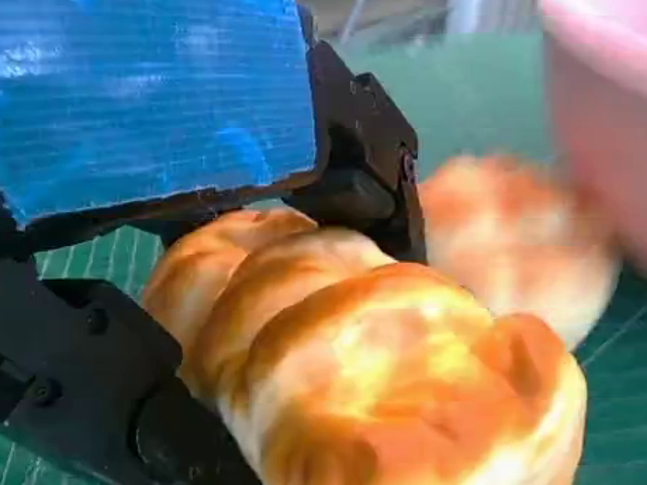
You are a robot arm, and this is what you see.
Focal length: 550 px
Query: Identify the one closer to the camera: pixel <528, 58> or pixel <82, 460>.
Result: Pixel <82, 460>
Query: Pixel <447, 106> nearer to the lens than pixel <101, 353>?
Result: No
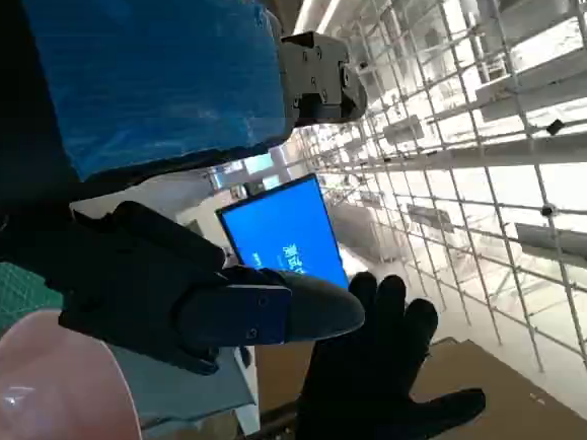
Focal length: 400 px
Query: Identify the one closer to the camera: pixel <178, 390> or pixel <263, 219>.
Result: Pixel <178, 390>
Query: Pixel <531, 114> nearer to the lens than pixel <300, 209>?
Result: No
